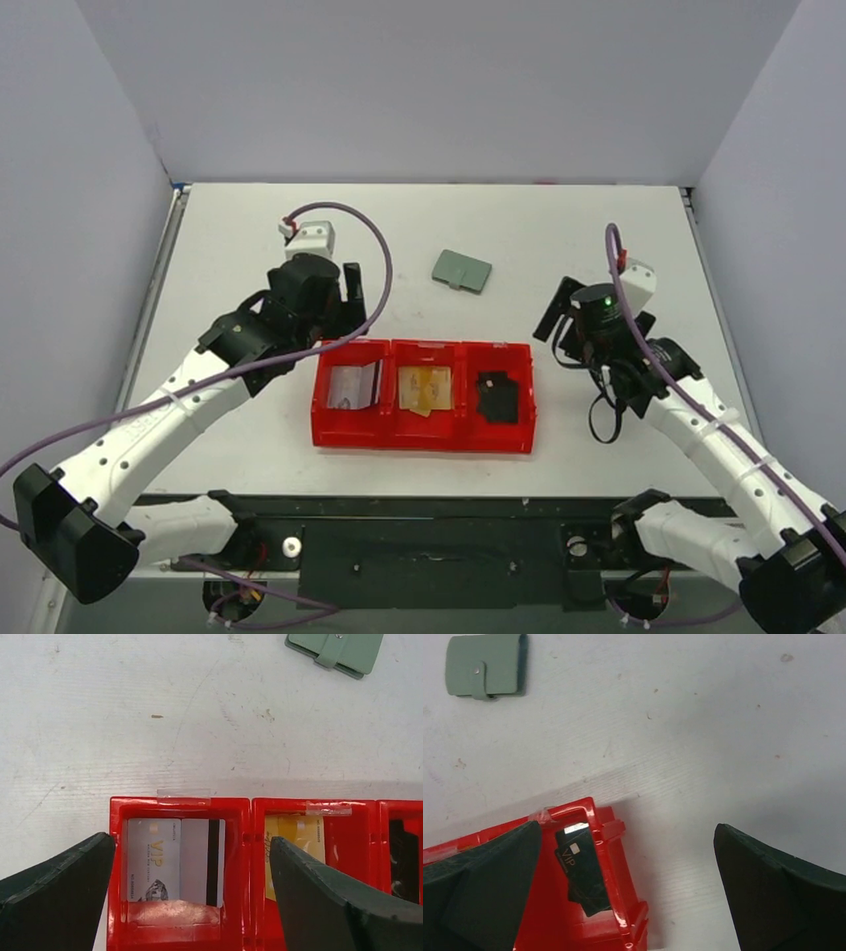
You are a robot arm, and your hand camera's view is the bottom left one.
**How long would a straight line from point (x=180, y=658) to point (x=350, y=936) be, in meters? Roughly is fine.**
I get 0.36 meters.

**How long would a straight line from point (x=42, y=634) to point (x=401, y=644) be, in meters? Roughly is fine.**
I get 0.42 meters.

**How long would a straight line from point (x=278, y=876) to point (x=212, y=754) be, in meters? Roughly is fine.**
I get 0.25 meters.

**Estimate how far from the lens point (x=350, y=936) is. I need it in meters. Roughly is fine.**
0.07 meters.

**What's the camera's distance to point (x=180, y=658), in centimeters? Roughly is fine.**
38 centimeters, roughly.

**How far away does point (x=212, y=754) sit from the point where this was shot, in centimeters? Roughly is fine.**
Approximately 37 centimeters.

